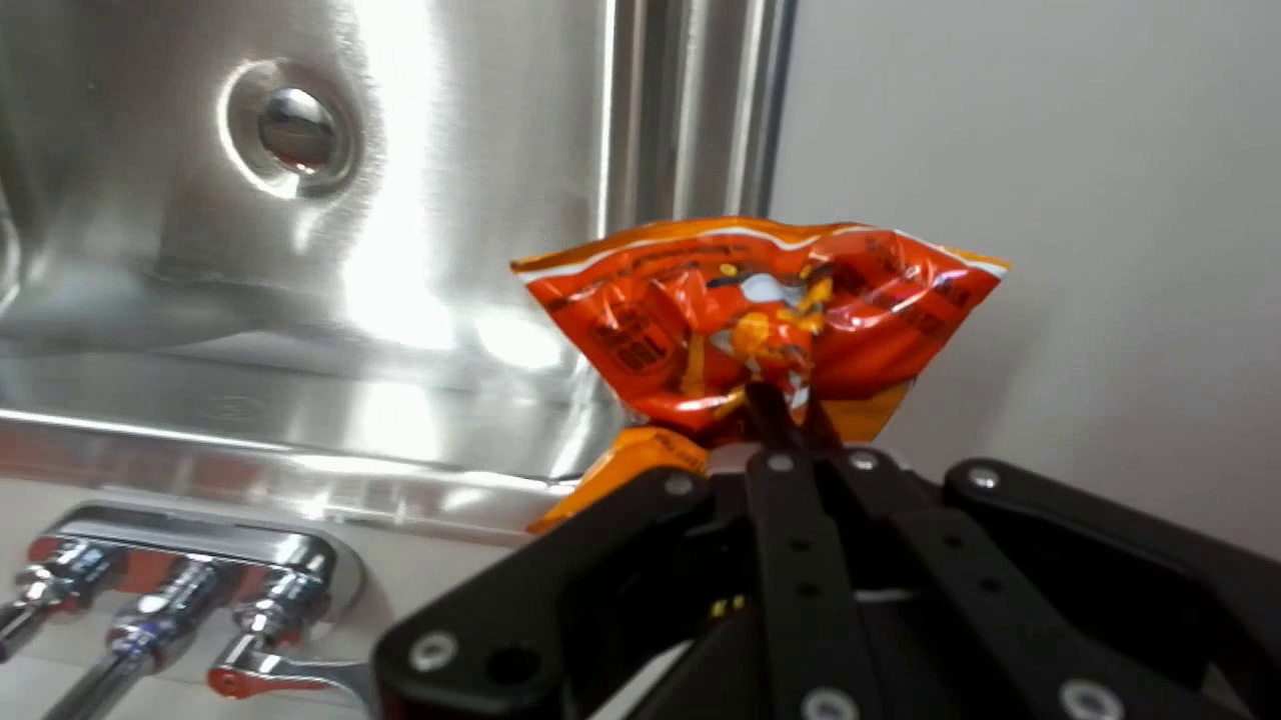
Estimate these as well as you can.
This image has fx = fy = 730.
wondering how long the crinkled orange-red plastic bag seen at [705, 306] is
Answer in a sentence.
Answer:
It's about 9 centimetres long.
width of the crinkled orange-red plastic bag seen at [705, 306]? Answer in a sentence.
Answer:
I'd say 4 centimetres.
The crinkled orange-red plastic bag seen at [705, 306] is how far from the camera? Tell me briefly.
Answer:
About 16 centimetres from the camera.
